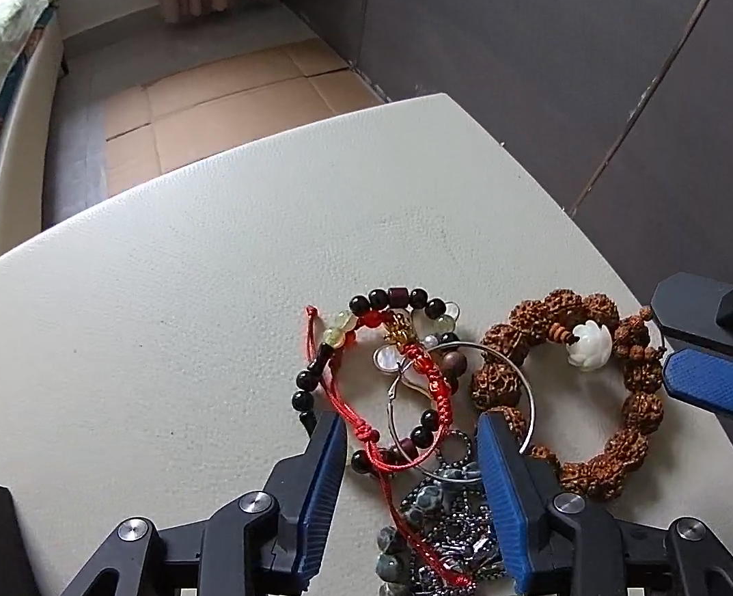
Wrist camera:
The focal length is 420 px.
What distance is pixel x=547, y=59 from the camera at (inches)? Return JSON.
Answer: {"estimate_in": 19.9}
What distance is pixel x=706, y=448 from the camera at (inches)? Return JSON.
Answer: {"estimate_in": 5.4}
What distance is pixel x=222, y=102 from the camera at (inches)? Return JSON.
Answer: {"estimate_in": 36.3}
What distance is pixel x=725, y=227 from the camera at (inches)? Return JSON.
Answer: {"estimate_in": 14.2}
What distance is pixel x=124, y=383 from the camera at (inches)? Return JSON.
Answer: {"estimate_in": 5.6}
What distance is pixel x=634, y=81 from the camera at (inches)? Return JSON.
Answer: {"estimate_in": 15.7}
